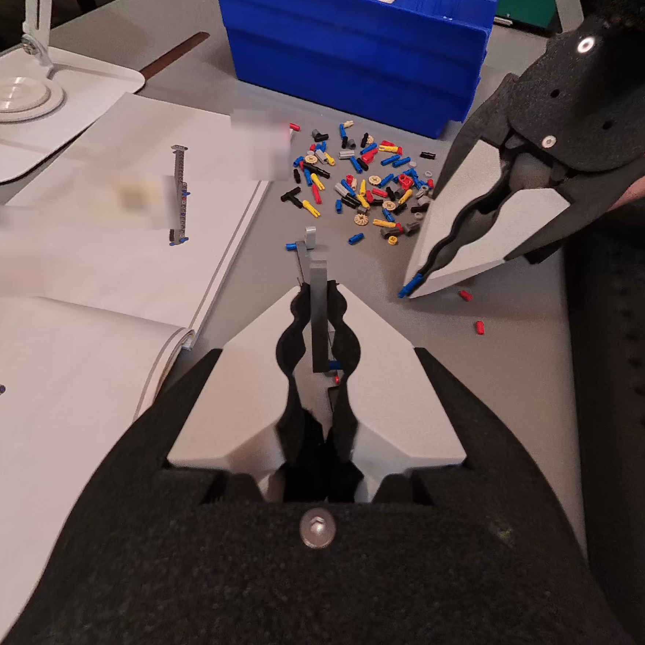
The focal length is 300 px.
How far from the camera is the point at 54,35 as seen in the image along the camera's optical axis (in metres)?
0.39

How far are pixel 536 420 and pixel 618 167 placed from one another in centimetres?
15.4

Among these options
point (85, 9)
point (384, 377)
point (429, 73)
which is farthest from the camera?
point (85, 9)

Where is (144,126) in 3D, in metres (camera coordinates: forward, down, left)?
(0.308, -0.204, 0.185)

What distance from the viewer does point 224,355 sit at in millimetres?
93

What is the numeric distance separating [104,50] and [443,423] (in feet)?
1.89

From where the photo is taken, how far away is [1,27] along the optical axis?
1.69 meters

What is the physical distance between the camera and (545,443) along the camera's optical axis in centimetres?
19.4

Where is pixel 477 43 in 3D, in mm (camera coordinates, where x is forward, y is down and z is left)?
(266, -252, -140)

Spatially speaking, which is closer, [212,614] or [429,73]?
[212,614]

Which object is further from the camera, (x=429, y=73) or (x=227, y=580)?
(x=429, y=73)

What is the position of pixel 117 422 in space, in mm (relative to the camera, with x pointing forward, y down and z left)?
(161, 54, 111)

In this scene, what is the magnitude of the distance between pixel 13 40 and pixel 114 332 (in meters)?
2.67

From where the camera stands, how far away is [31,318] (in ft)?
0.62

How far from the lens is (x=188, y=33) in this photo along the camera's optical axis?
1.397 ft

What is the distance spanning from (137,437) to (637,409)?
0.28 m

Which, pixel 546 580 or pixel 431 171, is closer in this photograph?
pixel 546 580

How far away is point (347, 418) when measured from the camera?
2.94 inches

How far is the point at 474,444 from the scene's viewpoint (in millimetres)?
67

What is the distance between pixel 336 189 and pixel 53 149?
272 millimetres

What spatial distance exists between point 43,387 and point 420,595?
0.22m

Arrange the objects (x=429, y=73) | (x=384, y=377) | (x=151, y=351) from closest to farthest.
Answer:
1. (x=384, y=377)
2. (x=151, y=351)
3. (x=429, y=73)

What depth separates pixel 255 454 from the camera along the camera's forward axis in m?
0.07
